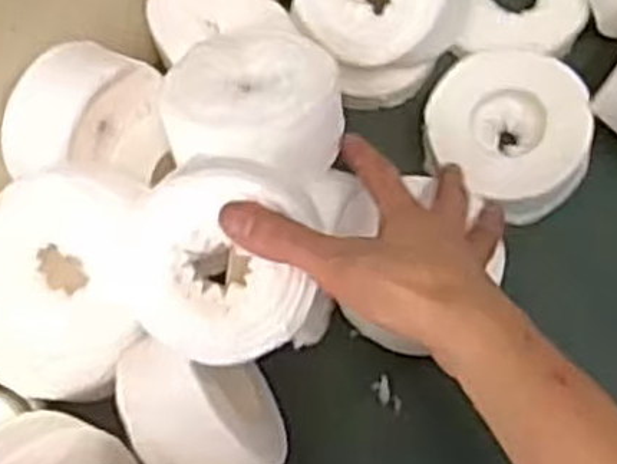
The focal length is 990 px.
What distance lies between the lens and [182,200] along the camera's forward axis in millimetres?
482

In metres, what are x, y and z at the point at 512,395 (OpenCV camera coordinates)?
(0.079, 0.063, 0.386)

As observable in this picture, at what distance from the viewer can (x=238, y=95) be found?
53.3cm

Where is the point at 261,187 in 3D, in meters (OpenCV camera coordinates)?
(-0.022, -0.022, 0.480)

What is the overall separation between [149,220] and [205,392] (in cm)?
9.6

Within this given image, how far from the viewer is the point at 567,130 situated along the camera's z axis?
57.9 centimetres

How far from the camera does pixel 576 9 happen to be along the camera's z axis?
23.95 inches

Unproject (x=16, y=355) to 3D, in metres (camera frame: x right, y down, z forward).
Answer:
(-0.159, 0.066, 0.577)

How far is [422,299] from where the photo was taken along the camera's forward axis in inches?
16.57

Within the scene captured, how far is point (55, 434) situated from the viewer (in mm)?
554

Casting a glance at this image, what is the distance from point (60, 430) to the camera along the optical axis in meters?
0.560

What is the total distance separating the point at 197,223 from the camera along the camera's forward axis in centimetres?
48.3

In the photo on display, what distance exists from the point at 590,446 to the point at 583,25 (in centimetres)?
34.2

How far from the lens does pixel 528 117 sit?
0.608 meters

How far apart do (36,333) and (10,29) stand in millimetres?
167
